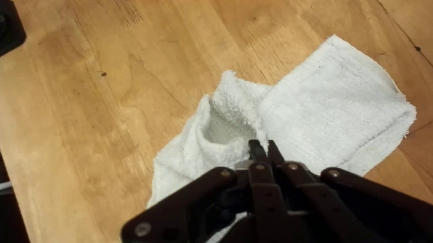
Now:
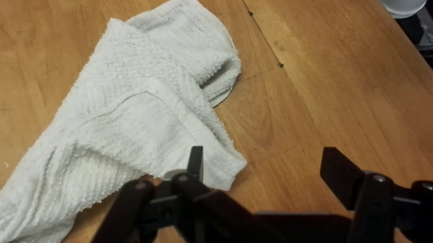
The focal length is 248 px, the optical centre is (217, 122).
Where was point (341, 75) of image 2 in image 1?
out of view
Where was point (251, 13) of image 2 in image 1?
[419, 48]
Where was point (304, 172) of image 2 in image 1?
out of view
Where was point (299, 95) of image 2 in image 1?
out of view
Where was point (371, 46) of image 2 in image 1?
out of view
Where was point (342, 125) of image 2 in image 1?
out of view
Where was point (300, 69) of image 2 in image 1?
out of view
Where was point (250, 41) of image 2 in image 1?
[422, 80]
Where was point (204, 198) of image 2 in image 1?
on the gripper
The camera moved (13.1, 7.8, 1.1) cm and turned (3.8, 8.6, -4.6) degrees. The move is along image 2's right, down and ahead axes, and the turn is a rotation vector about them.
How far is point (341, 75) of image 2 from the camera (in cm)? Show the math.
Match in image 1: out of view, so can't triangulate
Depth by eye ≈ 25.8 cm
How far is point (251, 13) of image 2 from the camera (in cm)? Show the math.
Match in image 1: (419, 48)
Lens distortion: small
With the camera's turn undone = (419, 48) rotated by (-3.8, -8.6, 4.6) degrees = (365, 85)
Shift in x = 365 - 251 = 114 px
Pixels from centre = 365 - 217 = 148 px
Depth = (focal length * move right - pixels from centre * move ahead) / shift = (248 * 13.1 - 148 * 1.1) / 114 = (3248.8 - 162.8) / 114 = 3086 / 114 = 27.1 cm
